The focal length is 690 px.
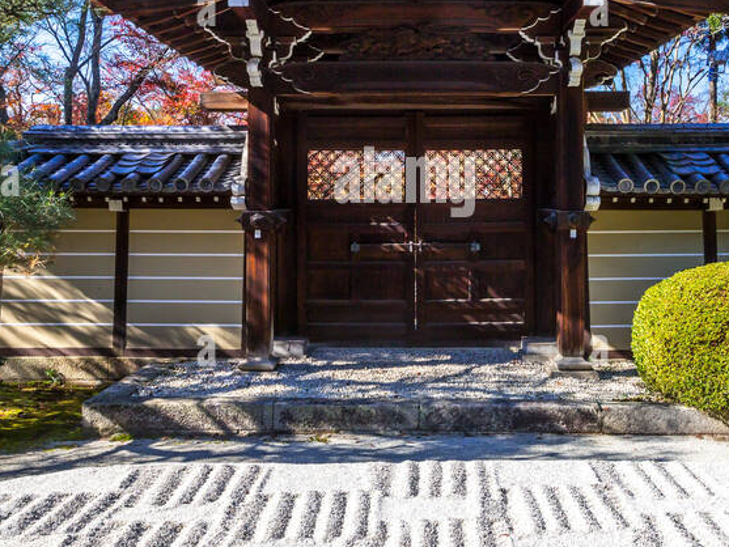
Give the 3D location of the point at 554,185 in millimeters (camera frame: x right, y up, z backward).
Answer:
(1891, 884, -6635)

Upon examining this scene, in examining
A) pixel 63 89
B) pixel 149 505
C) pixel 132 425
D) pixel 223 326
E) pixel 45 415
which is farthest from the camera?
pixel 63 89

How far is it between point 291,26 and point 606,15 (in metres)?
2.87

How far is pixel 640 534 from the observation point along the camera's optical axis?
8.67ft

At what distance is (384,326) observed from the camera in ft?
25.2

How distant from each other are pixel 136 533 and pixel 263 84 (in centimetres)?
454

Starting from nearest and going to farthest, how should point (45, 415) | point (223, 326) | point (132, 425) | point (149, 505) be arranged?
point (149, 505) < point (132, 425) < point (45, 415) < point (223, 326)

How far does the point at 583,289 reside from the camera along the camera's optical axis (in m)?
6.12

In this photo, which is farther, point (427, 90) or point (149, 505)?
point (427, 90)

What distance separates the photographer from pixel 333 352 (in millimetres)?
7352

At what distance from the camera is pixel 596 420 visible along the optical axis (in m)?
5.37

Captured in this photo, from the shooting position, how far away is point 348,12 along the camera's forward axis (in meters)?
6.27

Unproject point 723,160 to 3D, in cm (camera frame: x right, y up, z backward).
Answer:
(439, 139, -806)

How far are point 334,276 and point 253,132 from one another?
1974 mm

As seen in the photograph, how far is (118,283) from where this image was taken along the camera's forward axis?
328 inches

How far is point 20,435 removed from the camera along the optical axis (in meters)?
5.99

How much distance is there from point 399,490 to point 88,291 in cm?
618

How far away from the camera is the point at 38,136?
9093 millimetres

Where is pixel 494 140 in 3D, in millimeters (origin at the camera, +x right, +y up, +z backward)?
(1472, 1498, -7538)

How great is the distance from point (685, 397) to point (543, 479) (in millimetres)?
2646

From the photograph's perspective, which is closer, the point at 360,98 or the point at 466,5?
the point at 466,5

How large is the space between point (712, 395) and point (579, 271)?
152 cm

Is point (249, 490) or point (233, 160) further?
point (233, 160)
